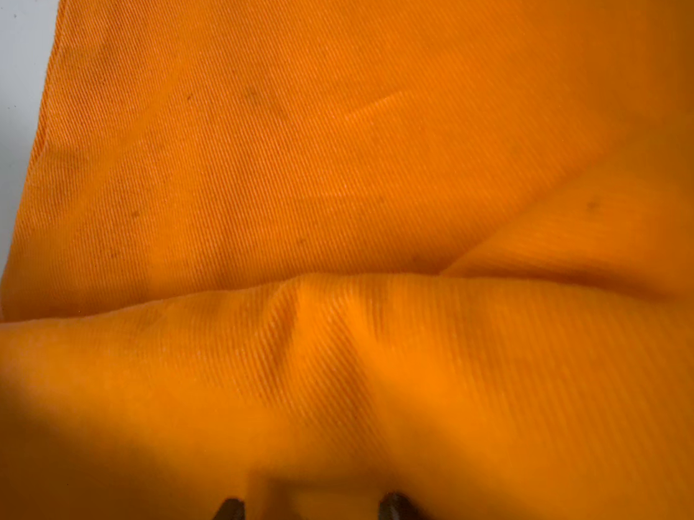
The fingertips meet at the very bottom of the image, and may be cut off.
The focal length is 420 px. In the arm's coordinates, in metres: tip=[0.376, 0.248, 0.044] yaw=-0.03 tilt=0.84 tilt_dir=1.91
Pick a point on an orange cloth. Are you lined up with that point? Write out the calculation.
Orange cloth: at (163, 401)
Going straight down, the gripper lands at: (317, 515)
Error right in the image ≈ -0.038 m
Error up in the image ≈ 0.024 m
Image right, in the arm's axes = (cos(yaw), sin(yaw)) = (cos(-0.03), sin(-0.03)) = (1.000, -0.030)
Image up, in the arm's axes = (-sin(yaw), cos(yaw)) = (0.030, 1.000)
Move = error right × image right + error up × image up = -0.038 × (1.000, -0.030) + 0.024 × (0.030, 1.000) = (-0.037, 0.025) m
Target = tip + move = (0.376, 0.248) + (-0.037, 0.025) = (0.339, 0.273) m
Distance to move = √((-0.037)² + 0.025²) = 0.045 m
Lined up (within 0.02 m)? 0.045 ≥ 0.02, so no
